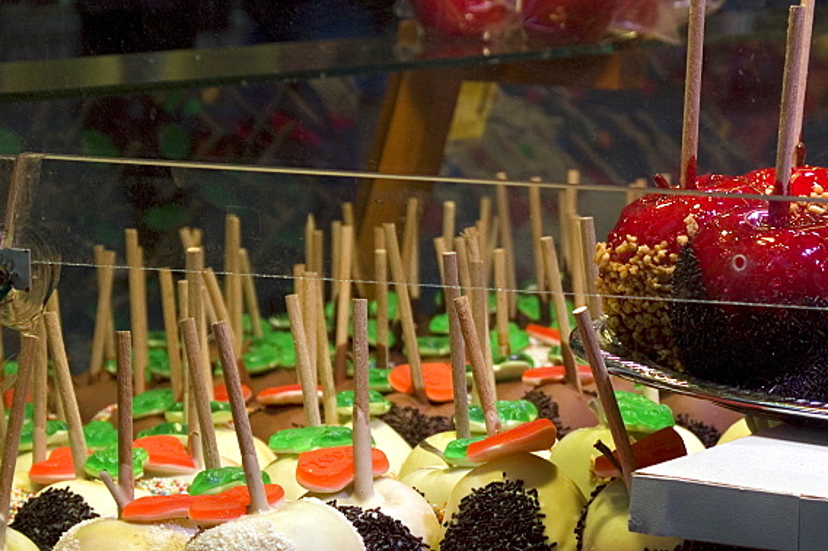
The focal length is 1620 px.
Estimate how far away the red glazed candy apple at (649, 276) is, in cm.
90.1
